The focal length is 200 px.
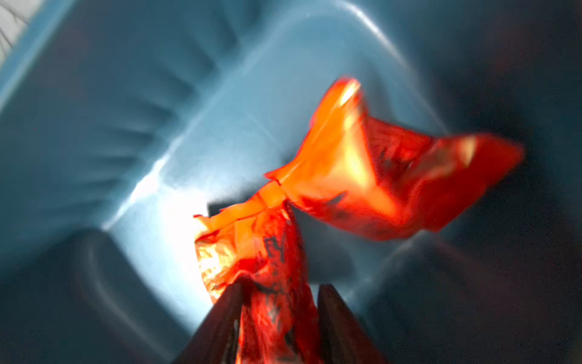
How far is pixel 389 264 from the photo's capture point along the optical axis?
11.9cm

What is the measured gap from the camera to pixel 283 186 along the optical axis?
0.307 feet

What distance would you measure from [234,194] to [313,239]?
2.05 inches

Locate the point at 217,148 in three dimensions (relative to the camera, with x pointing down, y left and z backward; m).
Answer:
(-0.016, 0.037, -0.116)

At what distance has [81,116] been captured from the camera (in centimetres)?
7.0

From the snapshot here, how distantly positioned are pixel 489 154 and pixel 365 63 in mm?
66

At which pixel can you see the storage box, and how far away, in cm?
[94,126], 7.7 cm

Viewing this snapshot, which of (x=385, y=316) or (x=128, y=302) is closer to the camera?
(x=385, y=316)

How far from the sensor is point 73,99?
6.4 centimetres

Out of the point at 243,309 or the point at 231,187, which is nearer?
the point at 243,309

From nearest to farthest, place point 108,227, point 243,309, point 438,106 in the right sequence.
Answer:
point 243,309, point 438,106, point 108,227

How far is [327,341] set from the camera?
0.249ft

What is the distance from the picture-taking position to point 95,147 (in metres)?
0.08

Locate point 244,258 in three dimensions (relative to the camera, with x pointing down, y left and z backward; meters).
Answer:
(0.032, 0.016, -0.086)

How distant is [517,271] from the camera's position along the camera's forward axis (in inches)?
3.08

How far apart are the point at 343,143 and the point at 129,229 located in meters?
0.13

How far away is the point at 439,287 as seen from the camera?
0.10 m

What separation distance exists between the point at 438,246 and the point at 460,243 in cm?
1.0

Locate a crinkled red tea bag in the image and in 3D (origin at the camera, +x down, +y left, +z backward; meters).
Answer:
[267, 249], at (0.027, 0.006, -0.083)
